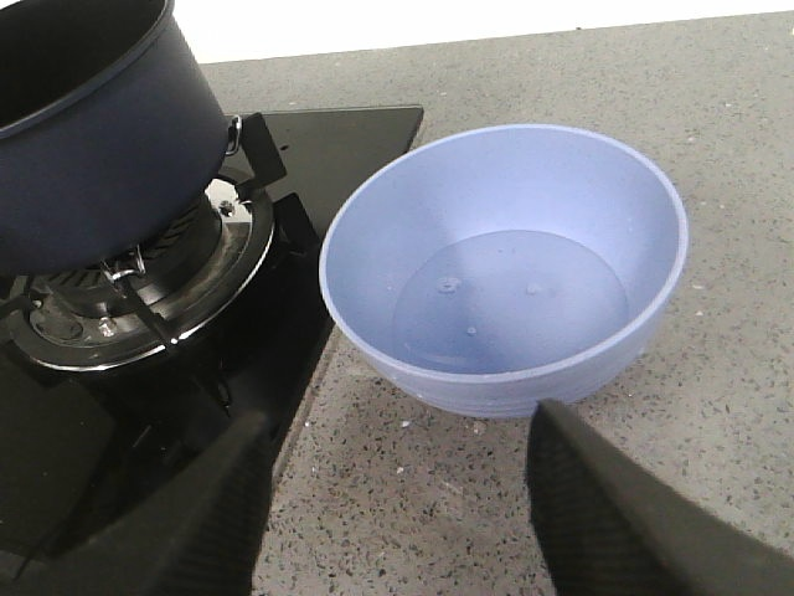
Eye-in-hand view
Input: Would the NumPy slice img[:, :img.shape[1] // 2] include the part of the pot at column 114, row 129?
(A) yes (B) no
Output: A
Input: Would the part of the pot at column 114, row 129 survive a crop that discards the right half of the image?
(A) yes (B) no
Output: A
